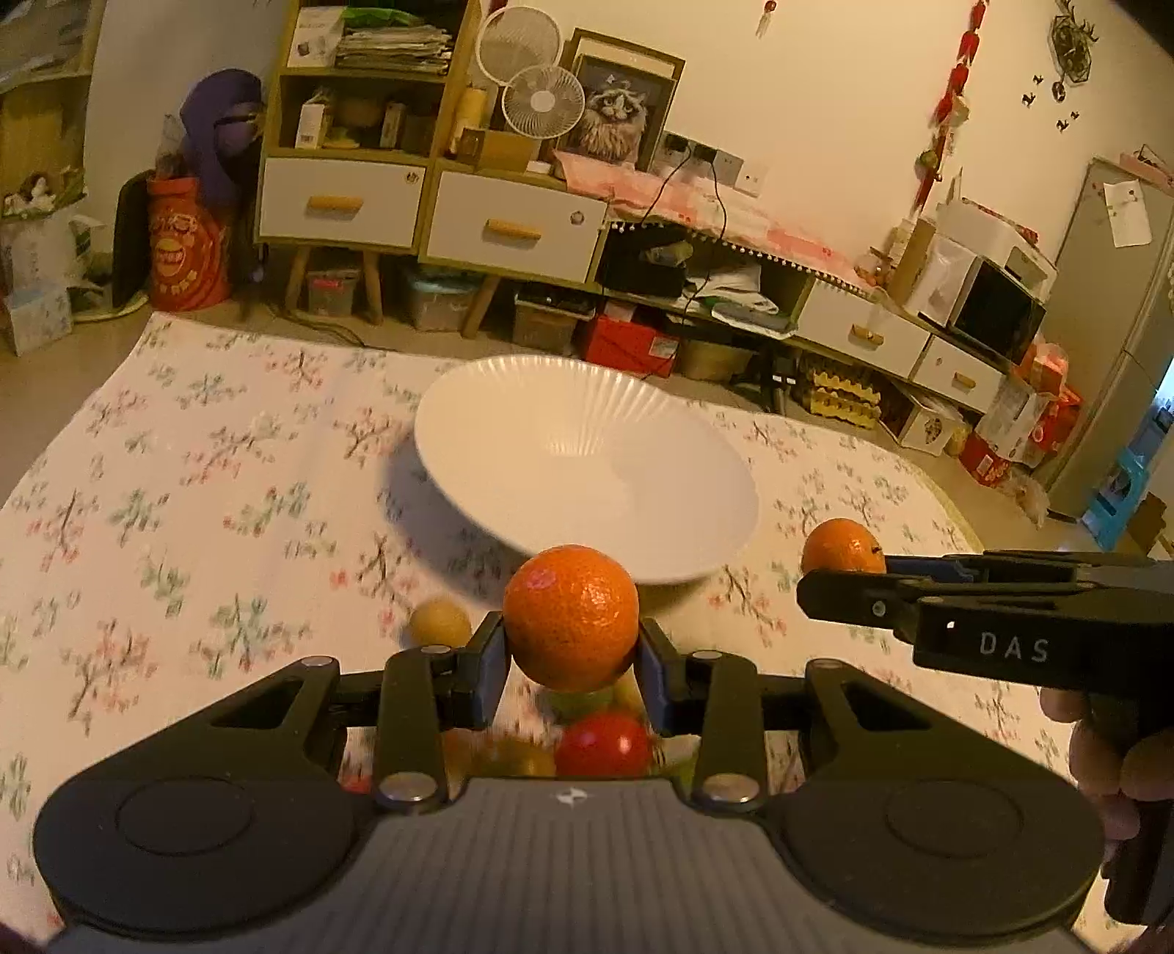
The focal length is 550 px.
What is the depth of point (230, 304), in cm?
111.1
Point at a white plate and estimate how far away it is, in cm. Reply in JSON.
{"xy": [552, 452], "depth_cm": 36.2}
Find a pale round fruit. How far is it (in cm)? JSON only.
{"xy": [438, 621], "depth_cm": 22.6}
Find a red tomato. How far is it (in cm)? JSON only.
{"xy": [605, 743], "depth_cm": 19.1}
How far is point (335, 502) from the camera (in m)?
0.286
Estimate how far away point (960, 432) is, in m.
1.556
